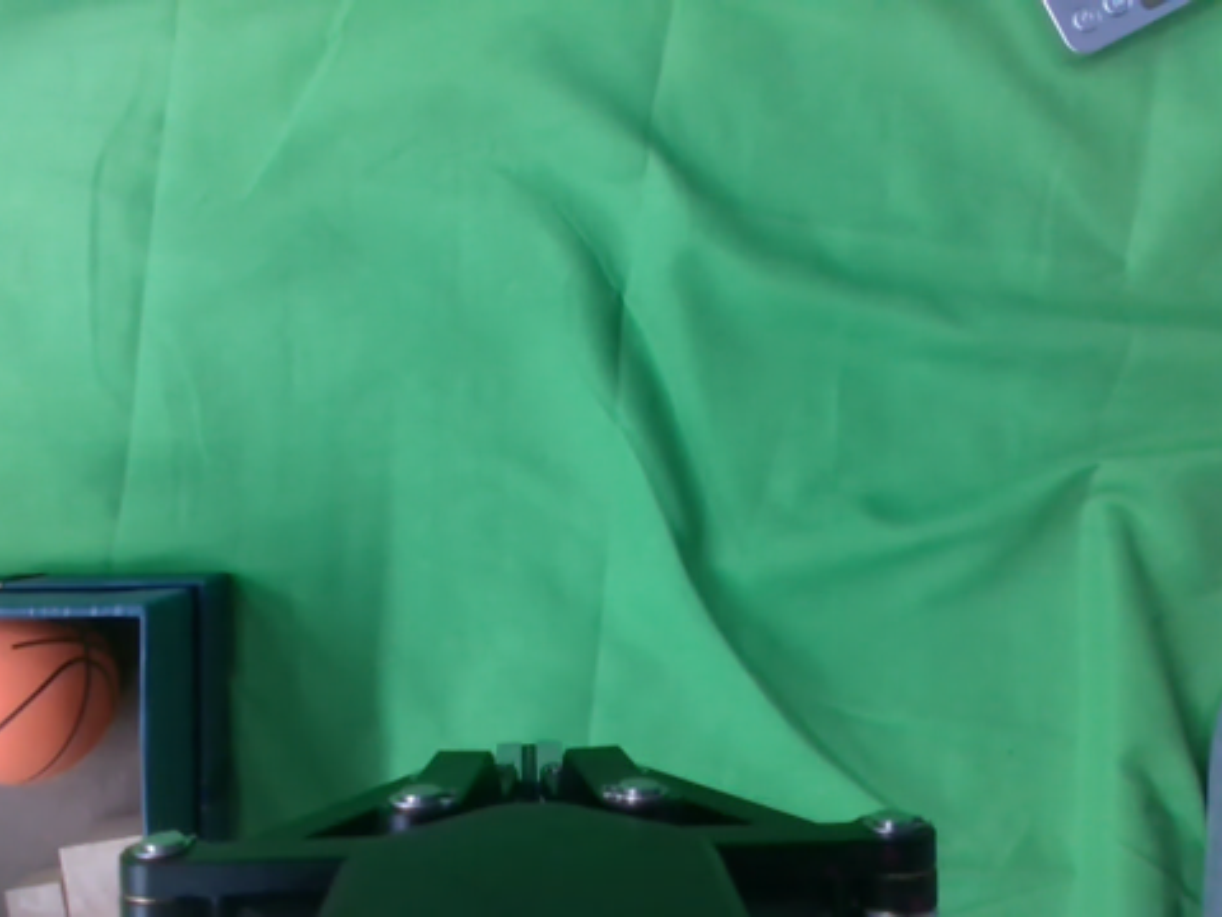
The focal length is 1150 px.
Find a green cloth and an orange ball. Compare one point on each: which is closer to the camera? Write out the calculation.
Green cloth: at (714, 360), depth ≈ 42.5 cm
Orange ball: at (19, 678), depth ≈ 35.6 cm
Depths: 35.6 < 42.5
Closer to the camera: orange ball
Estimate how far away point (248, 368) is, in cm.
42.5
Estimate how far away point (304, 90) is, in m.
0.43
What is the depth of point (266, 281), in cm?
42.6
